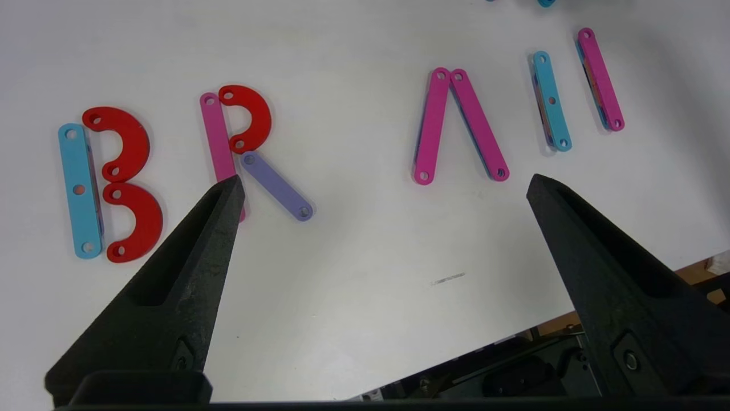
Q1. Estimate the distance that separates the purple bar located at (276, 186) and the surface at (667, 185).
A1. 17.9 inches

Q2. Estimate the distance that separates the blue bar located at (79, 191) and the pink bar located at (219, 145).
A2. 4.9 inches

Q3. Estimate the distance that separates the surface at (503, 94) and the surface at (401, 357).
A3. 12.0 inches

Q4. Estimate the distance that separates the surface at (190, 261) and the surface at (193, 229).
A4. 0.5 inches

Q5. Estimate the distance that separates the surface at (478, 72) and the surface at (196, 317).
A5. 16.2 inches

Q6. At what distance from the camera does the purple bar located at (276, 186) appear?
A6. 13.8 inches

